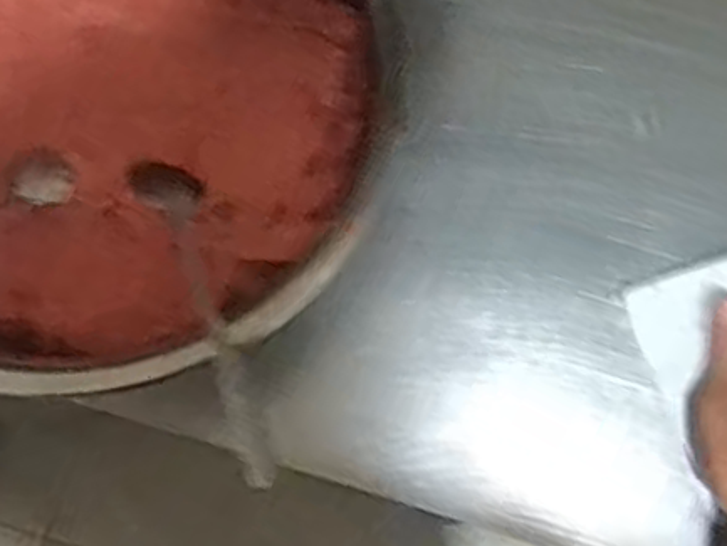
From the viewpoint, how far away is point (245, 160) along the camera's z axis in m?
0.44

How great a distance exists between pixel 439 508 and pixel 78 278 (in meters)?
0.22

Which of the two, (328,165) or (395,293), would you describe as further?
(395,293)

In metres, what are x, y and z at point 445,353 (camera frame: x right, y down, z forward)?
(0.047, 0.044, 0.543)

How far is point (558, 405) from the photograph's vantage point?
0.53 meters

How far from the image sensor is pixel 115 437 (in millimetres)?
1326

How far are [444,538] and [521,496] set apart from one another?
794 millimetres

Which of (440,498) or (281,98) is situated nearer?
(281,98)

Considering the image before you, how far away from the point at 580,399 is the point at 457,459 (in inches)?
2.95

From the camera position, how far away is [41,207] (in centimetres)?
44.8

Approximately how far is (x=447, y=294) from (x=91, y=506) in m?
0.91

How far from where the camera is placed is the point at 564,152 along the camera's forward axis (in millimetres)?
563

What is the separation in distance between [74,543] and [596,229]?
0.98m

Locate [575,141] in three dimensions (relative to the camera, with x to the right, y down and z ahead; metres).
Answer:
(0.128, -0.079, 0.564)

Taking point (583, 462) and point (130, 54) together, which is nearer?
point (130, 54)

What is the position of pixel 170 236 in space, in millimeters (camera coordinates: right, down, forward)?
(-85, -18, 438)

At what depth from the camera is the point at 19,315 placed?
0.44 metres

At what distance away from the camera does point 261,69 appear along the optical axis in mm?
441

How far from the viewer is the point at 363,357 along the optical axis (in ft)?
1.78

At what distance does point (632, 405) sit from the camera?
528 mm

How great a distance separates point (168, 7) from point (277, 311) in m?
0.15
